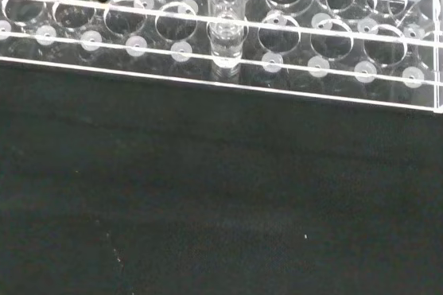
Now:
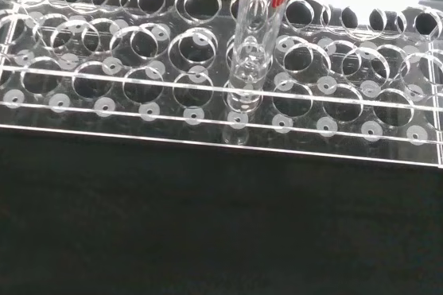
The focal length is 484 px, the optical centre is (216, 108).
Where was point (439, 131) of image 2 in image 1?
[437, 72]
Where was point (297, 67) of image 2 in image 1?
[289, 2]
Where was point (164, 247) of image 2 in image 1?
[147, 181]
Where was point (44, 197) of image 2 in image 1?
[30, 128]
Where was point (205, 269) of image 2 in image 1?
[187, 203]
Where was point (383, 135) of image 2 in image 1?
[376, 74]
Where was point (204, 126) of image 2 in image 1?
[191, 61]
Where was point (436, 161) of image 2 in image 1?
[431, 105]
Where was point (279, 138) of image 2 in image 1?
[269, 77]
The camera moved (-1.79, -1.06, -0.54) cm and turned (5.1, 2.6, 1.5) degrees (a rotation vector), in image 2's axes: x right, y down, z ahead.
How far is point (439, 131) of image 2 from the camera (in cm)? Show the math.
In image 1: (437, 72)
Lens distortion: small
Without the rotation = (437, 72) rotated by (-5.1, -2.6, -1.5) degrees = (410, 110)
Shift in x = 410 − 439 = -29 px
Pixels from centre = 410 − 216 = 194 px
Depth = (focal length × move right − pixels from centre × move ahead) ÷ shift = (484 × (-1.79) − 194 × (-0.54)) ÷ (-29) = (-866.36 − (-104.76)) ÷ (-29) = -761.6 ÷ (-29) = 26.3 cm
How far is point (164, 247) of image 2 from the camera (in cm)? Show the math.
In image 1: (147, 181)
Lens distortion: small
Without the rotation = (147, 181) rotated by (-5.1, -2.6, -1.5) degrees = (126, 229)
Shift in x = 126 − 164 = -38 px
Pixels from centre = 126 − 216 = -90 px
Depth = (focal length × move right − pixels from centre × move ahead) ÷ shift = (484 × (-1.79) − (-90) × (-0.54)) ÷ (-38) = (-866.36 − 48.6) ÷ (-38) = -914.96 ÷ (-38) = 24.1 cm
